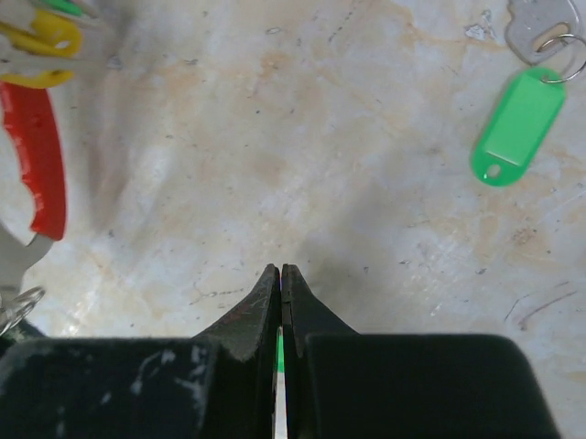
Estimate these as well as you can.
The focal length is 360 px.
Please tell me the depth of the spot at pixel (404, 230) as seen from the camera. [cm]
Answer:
16.4 cm
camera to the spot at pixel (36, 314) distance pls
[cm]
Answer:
22.0 cm
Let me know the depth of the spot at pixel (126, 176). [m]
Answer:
0.191 m
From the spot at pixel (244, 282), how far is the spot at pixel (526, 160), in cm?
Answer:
13.8 cm
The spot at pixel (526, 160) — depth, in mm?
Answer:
145 mm
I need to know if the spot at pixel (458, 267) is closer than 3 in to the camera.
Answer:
no
